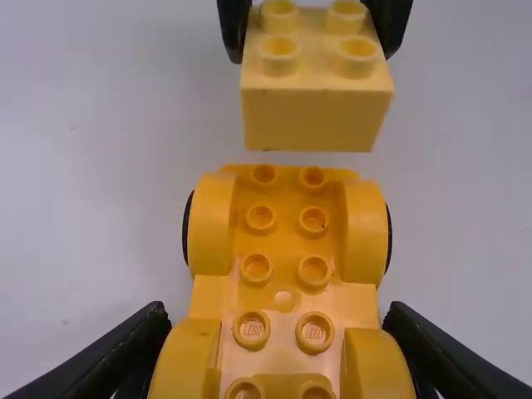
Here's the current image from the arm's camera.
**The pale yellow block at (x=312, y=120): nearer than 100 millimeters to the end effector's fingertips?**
yep

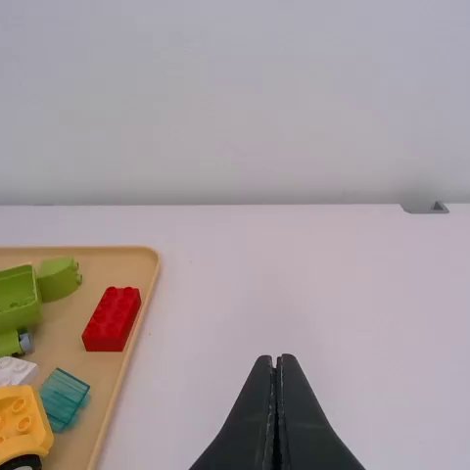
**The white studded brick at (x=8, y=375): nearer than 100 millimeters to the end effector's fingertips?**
nope

